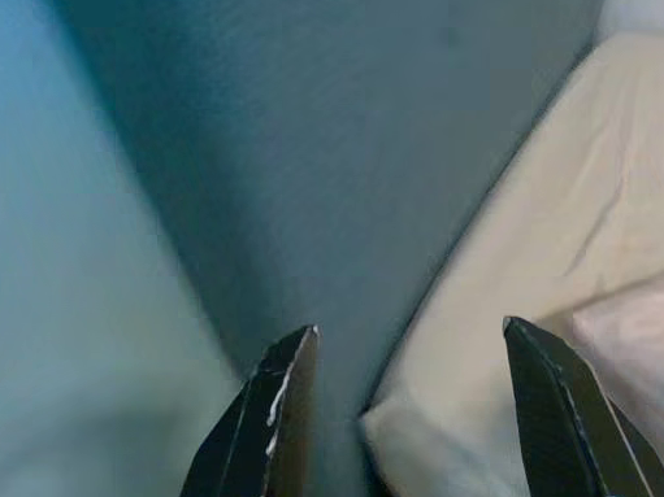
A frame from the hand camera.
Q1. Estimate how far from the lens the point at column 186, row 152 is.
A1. 24 cm

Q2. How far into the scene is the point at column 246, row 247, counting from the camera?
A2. 27 cm

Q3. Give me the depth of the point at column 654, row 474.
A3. 7 cm

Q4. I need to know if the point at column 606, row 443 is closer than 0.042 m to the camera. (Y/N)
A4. N

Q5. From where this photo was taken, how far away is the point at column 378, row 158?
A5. 33 cm

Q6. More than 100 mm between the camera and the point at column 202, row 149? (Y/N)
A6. Y

